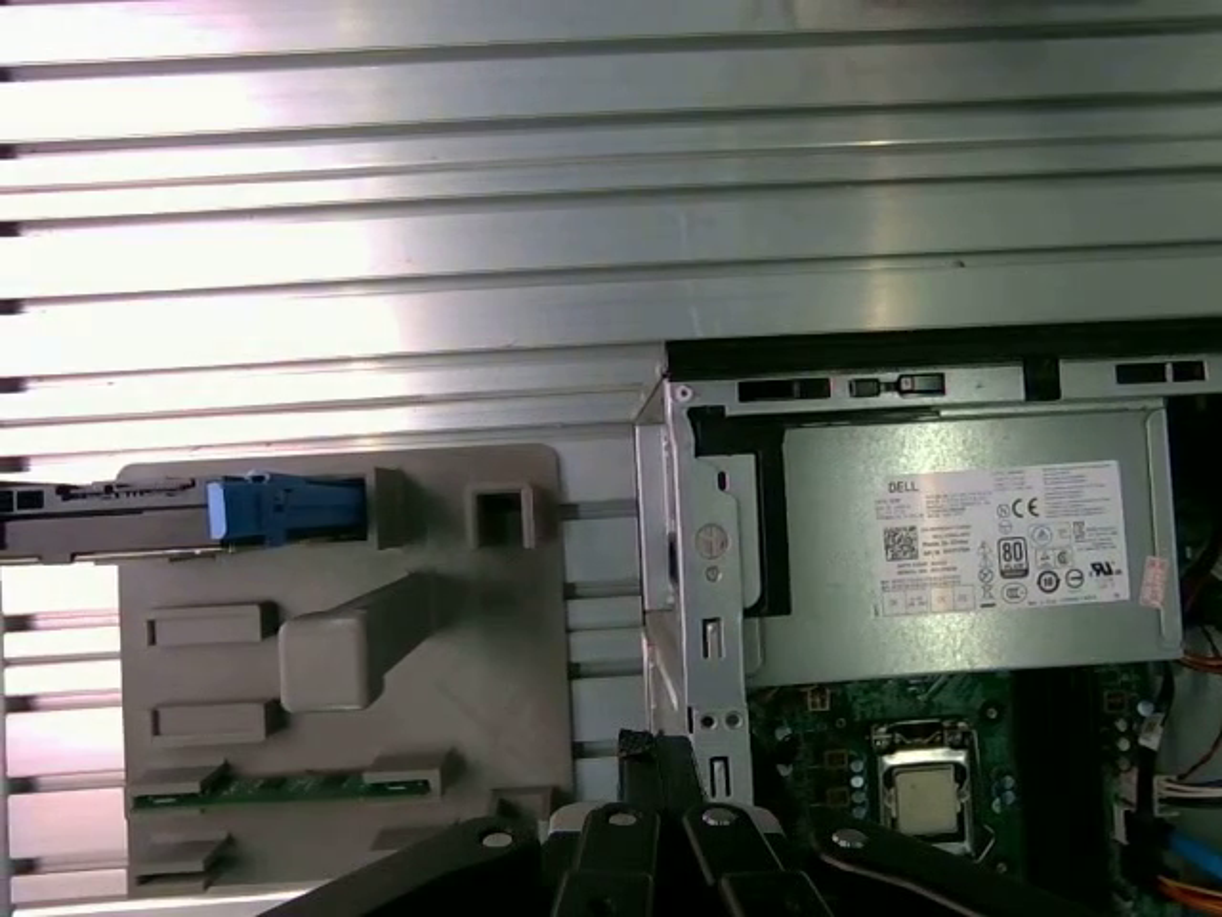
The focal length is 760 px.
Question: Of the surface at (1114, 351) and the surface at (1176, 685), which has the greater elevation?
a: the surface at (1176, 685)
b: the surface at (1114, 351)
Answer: b

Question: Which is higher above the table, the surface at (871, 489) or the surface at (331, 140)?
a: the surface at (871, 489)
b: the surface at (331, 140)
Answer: a

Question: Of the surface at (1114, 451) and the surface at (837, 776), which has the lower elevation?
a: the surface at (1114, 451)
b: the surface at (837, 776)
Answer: b

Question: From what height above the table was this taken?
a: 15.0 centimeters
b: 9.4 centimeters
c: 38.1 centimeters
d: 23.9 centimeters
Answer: c

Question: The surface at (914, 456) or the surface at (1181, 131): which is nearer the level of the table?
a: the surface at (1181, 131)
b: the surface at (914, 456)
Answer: a

